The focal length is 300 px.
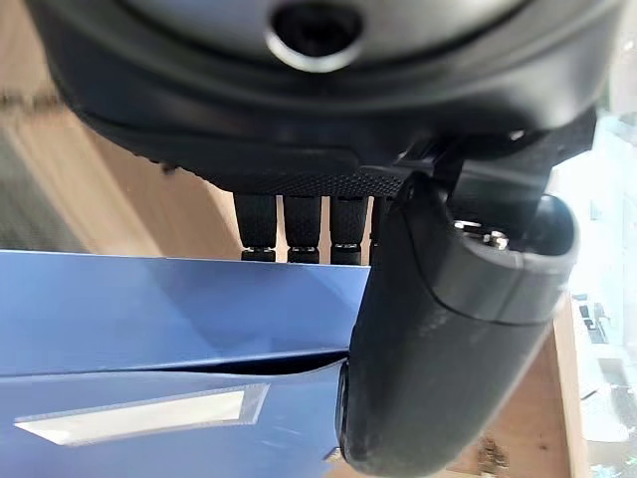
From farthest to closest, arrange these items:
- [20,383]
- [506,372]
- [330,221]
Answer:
[330,221] → [20,383] → [506,372]

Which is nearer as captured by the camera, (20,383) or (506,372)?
(506,372)

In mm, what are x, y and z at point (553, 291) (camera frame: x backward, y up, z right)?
(-56, -8, 41)

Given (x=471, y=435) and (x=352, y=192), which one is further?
(x=352, y=192)

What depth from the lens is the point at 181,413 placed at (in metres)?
0.146

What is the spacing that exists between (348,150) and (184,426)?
0.568 ft

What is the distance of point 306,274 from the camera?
13.3cm

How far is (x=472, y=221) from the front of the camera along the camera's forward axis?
0.198 ft

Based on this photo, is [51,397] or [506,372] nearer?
[506,372]

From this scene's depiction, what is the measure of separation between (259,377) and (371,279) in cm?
5.8

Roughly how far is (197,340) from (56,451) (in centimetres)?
10.4

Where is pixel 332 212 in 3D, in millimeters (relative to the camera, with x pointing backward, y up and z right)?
(-141, 18, 0)

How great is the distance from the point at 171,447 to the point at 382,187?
19.8 centimetres

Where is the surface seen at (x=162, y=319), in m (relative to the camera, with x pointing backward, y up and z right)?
(-0.103, -0.023, -0.058)

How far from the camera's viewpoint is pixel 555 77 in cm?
4.5

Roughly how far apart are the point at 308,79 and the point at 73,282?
0.110 metres

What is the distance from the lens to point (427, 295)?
0.058 m

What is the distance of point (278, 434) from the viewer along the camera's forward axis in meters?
0.209

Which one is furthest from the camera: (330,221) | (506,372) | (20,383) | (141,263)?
(330,221)

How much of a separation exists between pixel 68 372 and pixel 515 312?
0.388ft

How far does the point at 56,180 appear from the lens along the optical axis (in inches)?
22.30

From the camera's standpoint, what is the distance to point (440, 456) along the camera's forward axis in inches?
3.17

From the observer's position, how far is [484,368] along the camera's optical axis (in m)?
0.063
